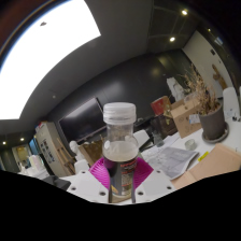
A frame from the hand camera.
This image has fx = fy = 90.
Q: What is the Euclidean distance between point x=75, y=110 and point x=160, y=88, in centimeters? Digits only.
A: 254.6
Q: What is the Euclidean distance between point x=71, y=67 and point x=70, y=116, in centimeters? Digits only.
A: 149.2
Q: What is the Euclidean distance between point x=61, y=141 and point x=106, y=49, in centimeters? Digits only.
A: 305.0
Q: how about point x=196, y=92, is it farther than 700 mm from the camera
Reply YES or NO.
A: NO
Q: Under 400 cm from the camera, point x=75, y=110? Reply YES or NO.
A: YES
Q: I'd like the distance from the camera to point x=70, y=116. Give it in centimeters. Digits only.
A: 255.4
